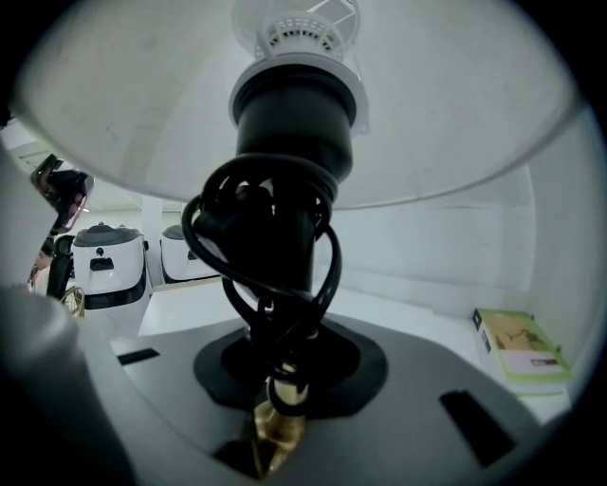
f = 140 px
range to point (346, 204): 491 mm
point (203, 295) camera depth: 424 mm
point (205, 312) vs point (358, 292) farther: Point (358, 292)
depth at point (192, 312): 314 mm
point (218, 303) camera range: 383 mm
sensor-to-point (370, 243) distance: 438 mm
